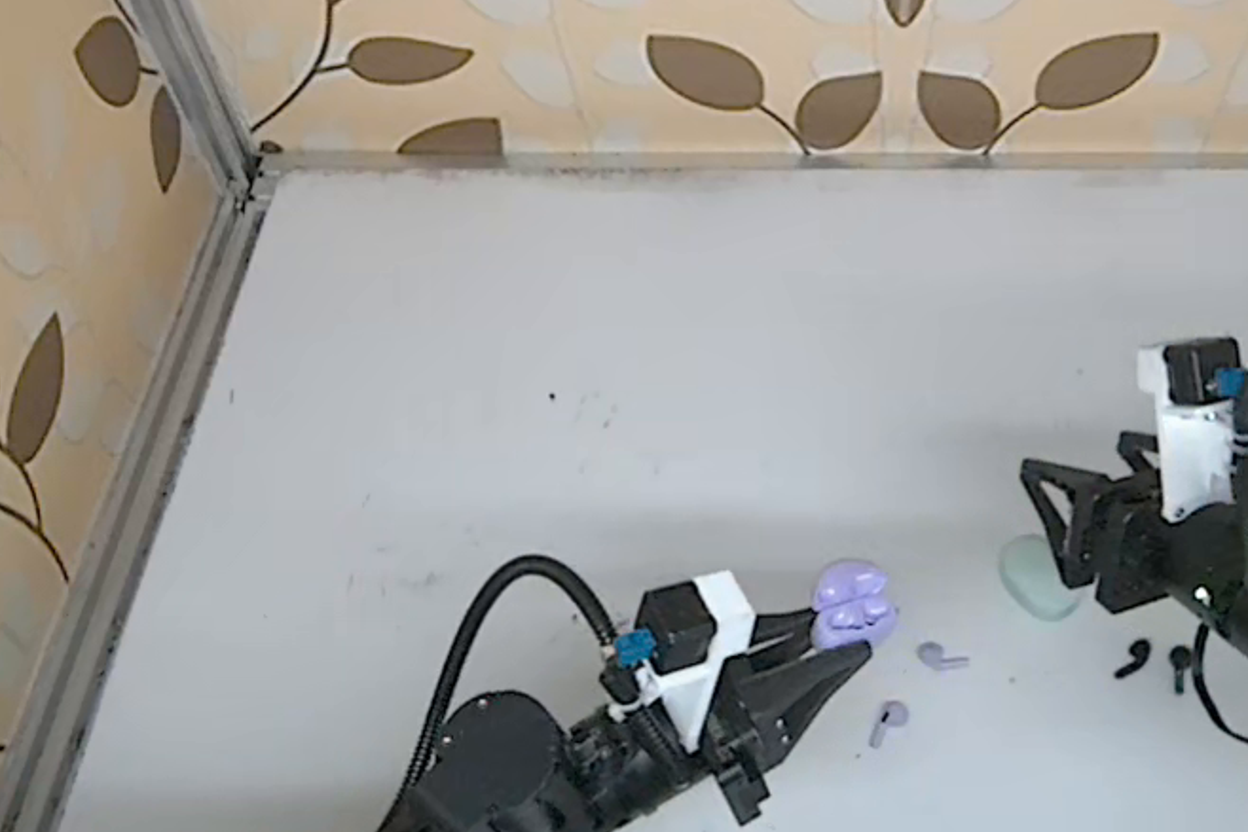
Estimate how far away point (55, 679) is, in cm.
97.9
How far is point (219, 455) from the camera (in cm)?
106.3
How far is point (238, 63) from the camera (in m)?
1.188
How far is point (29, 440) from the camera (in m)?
0.980
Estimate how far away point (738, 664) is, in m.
0.648
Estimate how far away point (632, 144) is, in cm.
124.9
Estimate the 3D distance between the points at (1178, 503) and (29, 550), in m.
0.783
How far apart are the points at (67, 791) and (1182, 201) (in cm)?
94.4
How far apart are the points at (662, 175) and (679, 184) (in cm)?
1.8
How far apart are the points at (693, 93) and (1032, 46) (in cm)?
29.3
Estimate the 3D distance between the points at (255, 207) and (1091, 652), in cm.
79.8
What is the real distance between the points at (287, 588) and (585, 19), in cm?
49.7
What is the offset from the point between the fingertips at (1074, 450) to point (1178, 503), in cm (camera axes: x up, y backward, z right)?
-1.7, 9.6, 3.6
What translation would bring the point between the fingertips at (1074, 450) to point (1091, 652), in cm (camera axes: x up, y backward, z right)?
-15.0, -12.8, 3.5
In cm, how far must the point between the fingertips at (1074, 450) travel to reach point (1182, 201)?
45.7
